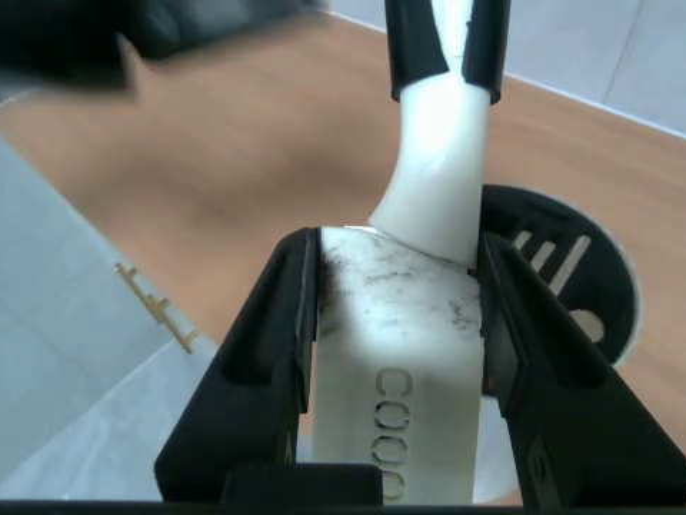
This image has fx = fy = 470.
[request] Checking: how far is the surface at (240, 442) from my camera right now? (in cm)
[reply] 7 centimetres
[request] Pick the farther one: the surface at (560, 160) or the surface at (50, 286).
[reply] The surface at (50, 286)
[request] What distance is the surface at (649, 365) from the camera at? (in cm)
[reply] 42 centimetres
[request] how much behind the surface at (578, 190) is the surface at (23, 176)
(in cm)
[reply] 33 centimetres
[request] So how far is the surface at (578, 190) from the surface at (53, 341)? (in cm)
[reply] 114 centimetres
